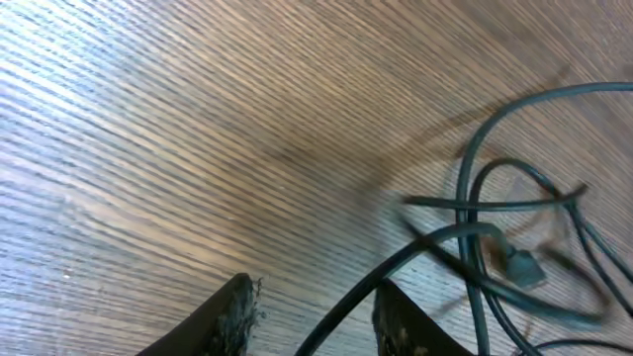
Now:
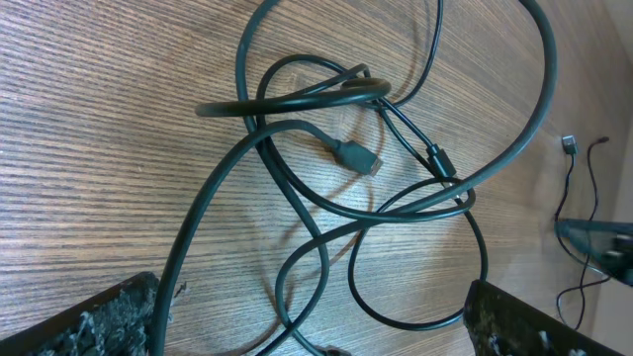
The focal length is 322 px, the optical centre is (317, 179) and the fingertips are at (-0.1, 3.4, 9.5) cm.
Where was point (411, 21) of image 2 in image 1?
out of view
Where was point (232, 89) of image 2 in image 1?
[457, 177]
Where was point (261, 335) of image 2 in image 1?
out of view
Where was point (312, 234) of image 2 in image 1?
[478, 342]
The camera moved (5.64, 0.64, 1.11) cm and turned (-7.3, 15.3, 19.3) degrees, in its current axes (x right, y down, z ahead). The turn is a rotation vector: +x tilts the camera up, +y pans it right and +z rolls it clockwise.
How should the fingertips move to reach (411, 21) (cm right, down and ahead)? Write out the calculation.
Match in image 1: out of view, so can't triangulate
Depth by eye ≈ 21.9 cm
Right of the camera = (x - centre x) · depth / focal length = (411 - 317) · 21.9 / 322 = 6.4 cm
Down from the camera = (y - centre y) · depth / focal length = (21 - 179) · 21.9 / 322 = -10.7 cm
From the fingertips = (right, down, depth) - fingertips = (6.4, -10.7, 21.9) - (-0.1, 3.4, 9.5) = (6.5, -14.1, 12.4) cm
Between the fingers? no
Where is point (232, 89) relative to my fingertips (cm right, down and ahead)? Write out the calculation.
Match in image 1: (457, 177)
Lens distortion: small
With the camera's turn undone = (457, 177) rotated by (7.3, -15.3, -19.3) degrees = (352, 108)
Shift in x = 352 - 232 = 120 px
Pixels from centre = 352 - 317 = 35 px
Depth = (focal length · move right - pixels from centre · move ahead) / shift = (322 · 5.64 - 35 · 1.11) / 120 = (1816.08 - 38.85) / 120 = 1777.23 / 120 = 14.8 cm
Right of the camera = (x - centre x) · depth / focal length = (232 - 317) · 14.8 / 322 = -3.9 cm
Down from the camera = (y - centre y) · depth / focal length = (89 - 179) · 14.8 / 322 = -4.1 cm
From the fingertips = (right, down, depth) - fingertips = (-3.9, -4.1, 14.8) - (-0.1, 3.4, 9.5) = (-3.8, -7.5, 5.3) cm
Between the fingers? no
